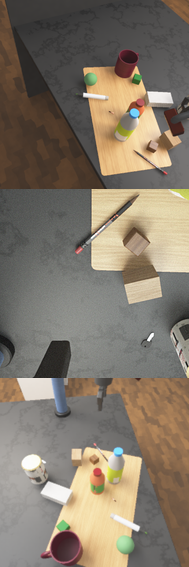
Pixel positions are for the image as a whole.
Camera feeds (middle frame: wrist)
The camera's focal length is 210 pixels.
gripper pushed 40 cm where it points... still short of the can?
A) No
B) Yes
A
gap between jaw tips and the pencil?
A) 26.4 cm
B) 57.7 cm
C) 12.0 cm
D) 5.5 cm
A
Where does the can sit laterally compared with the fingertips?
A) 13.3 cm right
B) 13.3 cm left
A
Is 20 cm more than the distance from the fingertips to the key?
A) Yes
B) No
B
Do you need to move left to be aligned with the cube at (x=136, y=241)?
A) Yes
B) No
B
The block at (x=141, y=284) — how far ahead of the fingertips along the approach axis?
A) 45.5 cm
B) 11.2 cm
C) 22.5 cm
C
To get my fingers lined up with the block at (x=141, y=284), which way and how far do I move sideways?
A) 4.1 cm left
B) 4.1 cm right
B
